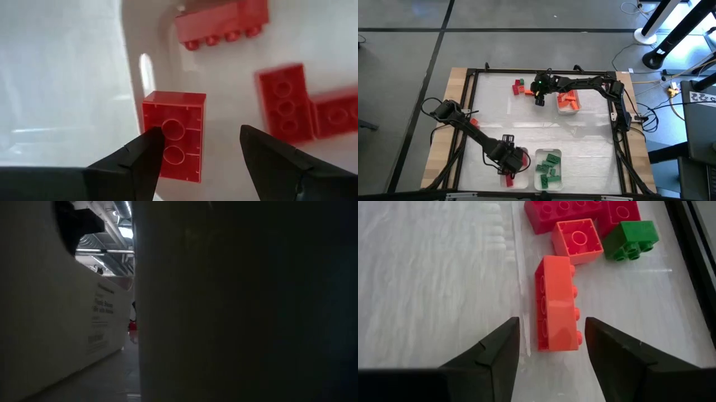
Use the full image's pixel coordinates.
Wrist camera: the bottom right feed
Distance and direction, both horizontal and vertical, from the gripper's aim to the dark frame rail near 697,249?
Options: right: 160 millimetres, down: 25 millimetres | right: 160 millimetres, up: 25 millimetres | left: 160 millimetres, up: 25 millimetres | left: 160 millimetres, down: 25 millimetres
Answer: right: 160 millimetres, up: 25 millimetres
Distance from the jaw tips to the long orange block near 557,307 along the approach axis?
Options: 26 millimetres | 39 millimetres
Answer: 26 millimetres
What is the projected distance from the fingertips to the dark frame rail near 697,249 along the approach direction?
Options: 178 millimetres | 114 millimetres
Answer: 114 millimetres
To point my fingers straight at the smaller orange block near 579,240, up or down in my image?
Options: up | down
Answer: up
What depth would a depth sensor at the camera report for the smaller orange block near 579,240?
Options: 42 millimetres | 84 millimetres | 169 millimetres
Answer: 169 millimetres
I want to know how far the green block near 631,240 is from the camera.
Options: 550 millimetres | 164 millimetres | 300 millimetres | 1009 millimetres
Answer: 164 millimetres
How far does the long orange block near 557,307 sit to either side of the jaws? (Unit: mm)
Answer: Right: 5 millimetres.
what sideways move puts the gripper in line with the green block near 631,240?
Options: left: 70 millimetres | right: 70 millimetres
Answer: right: 70 millimetres
